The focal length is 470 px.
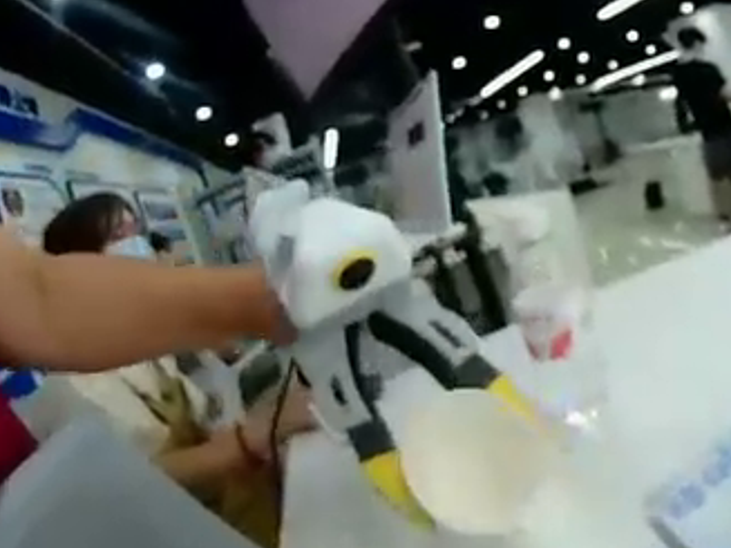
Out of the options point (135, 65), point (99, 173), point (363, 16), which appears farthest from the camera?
point (135, 65)

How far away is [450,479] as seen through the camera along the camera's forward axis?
206mm

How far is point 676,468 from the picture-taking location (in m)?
0.24

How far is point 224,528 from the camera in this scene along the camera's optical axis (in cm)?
32.9

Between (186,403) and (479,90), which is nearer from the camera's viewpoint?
(186,403)

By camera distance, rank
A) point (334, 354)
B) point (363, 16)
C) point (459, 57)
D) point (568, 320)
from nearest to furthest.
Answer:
point (334, 354)
point (568, 320)
point (363, 16)
point (459, 57)

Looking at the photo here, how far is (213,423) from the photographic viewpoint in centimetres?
94.7

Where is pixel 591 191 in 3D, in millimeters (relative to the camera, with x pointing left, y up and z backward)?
(-2317, 953, -4586)

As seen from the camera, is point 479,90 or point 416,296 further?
point 479,90

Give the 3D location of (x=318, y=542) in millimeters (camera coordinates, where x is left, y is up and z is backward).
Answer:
(47, -208, -336)

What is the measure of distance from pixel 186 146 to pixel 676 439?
541.9 centimetres

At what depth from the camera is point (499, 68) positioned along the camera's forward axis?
4778 millimetres

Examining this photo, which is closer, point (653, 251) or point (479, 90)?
point (653, 251)

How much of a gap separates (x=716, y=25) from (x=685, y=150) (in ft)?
5.56

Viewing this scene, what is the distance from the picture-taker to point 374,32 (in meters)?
0.72

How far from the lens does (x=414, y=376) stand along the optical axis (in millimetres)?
595

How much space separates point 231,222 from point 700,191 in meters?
4.62

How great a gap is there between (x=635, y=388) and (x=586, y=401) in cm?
5.4

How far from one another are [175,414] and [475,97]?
4923 millimetres

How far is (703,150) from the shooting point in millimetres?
2817

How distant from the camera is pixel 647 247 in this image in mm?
3343

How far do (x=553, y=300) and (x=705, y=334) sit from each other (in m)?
0.21

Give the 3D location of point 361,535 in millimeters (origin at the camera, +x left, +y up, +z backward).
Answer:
(11, -196, -324)
